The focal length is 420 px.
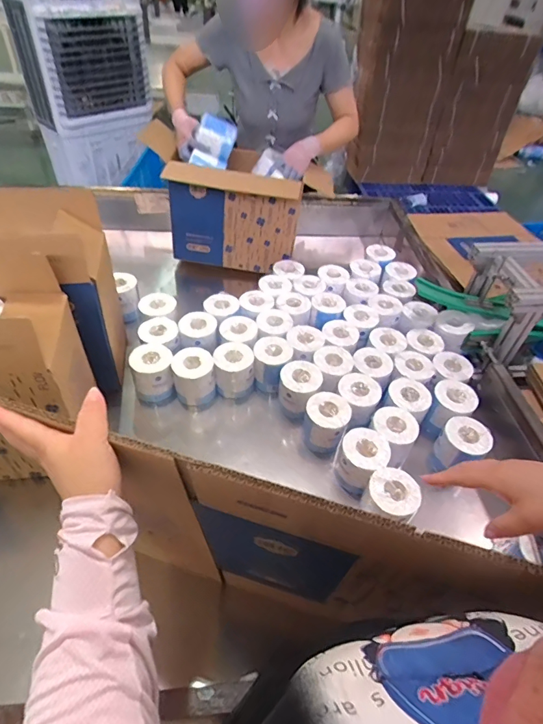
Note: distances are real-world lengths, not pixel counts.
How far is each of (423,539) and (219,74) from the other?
58.12 inches

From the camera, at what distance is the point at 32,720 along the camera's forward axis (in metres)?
0.281

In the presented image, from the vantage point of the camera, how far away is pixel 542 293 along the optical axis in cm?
108.1

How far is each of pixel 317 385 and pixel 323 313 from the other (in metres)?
0.295

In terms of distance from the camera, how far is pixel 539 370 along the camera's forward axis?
1178mm

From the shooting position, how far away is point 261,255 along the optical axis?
144.5 centimetres

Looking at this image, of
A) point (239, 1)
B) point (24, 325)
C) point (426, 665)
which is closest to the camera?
point (426, 665)

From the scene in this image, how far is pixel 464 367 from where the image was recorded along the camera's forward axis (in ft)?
3.670

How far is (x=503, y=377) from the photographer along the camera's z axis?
1.053 meters

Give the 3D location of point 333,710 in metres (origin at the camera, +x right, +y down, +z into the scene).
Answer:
(0.033, 0.186, 0.226)

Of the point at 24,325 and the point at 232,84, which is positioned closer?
the point at 24,325

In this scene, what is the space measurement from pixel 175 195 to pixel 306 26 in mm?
576

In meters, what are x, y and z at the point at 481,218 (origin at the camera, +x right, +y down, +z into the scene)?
(1.069, -0.732, 2.146)

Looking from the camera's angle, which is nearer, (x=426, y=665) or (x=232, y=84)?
(x=426, y=665)

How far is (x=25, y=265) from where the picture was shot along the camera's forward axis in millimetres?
744

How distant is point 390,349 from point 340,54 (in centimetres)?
82.7

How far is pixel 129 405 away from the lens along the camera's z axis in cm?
102.2

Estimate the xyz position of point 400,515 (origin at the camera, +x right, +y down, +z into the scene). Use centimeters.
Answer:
(24.0, 28.5, 78.6)

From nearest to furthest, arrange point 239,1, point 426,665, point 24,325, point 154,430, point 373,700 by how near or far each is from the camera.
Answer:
point 373,700
point 426,665
point 24,325
point 154,430
point 239,1

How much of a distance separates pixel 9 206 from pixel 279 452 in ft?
2.634

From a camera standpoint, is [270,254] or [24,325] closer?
[24,325]

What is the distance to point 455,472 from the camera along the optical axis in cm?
44.6

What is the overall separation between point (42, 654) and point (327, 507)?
0.759 feet
